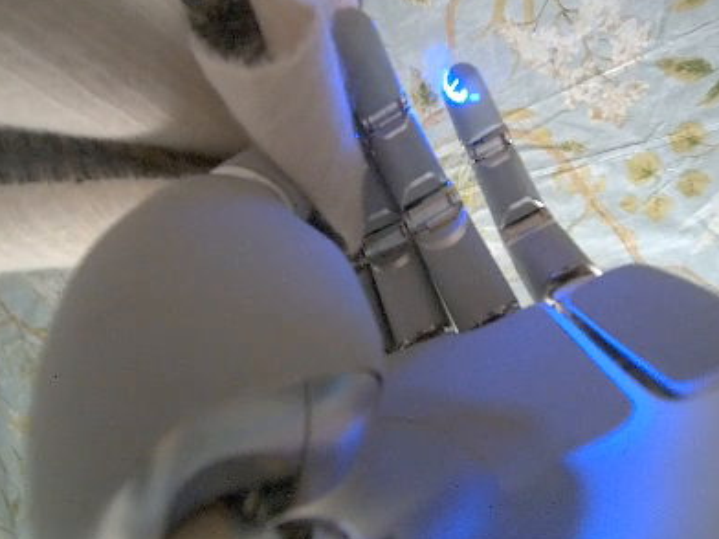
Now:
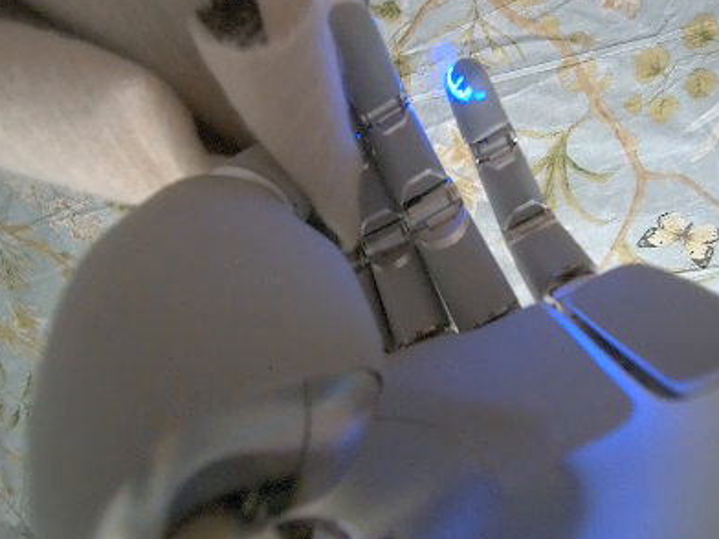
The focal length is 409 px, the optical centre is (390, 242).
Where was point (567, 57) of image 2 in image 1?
[562, 163]
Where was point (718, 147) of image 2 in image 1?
[716, 241]
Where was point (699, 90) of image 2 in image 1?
[692, 189]
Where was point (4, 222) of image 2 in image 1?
[31, 324]
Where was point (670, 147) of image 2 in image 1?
[668, 242]
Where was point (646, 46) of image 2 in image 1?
[636, 152]
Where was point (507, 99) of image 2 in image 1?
hidden
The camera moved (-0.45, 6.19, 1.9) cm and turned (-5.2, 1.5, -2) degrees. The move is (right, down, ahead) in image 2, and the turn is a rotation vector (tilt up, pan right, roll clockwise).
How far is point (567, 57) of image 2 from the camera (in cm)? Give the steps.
Match in image 1: (562, 163)
Lens distortion: small, but non-square pixels can throw off triangulation
Depth by eye ≈ 41.7 cm
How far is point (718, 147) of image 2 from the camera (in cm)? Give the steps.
Match in image 1: (716, 241)
Lens distortion: small, but non-square pixels can throw off triangulation
Depth by eye ≈ 42.9 cm
